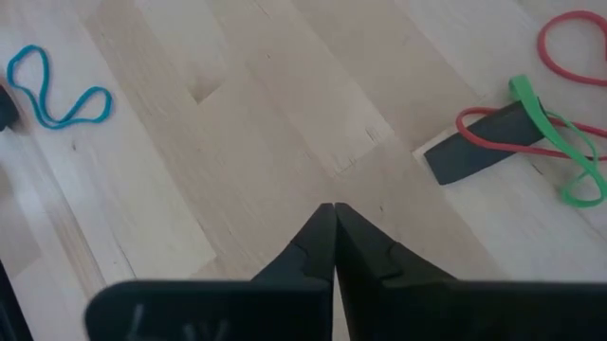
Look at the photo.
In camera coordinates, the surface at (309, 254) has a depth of 2.6 in.
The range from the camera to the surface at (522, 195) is 6.3 in.
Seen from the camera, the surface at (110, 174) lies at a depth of 9.4 in.
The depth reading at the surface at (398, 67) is 7.2 in.
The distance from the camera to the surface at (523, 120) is 5.9 in.
